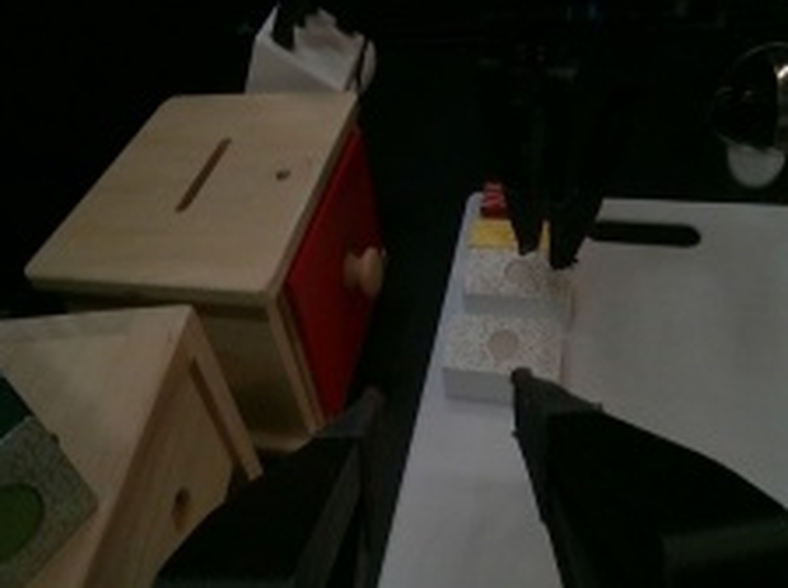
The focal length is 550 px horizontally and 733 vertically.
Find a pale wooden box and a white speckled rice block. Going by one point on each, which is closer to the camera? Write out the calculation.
Pale wooden box: pixel (141, 404), depth ≈ 20.0 cm
White speckled rice block: pixel (481, 355), depth ≈ 34.0 cm
Compare the depths: 20.0 < 34.0
Closer to the camera: pale wooden box
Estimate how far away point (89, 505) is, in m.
0.173
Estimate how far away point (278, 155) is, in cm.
33.1
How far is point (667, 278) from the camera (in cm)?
38.0
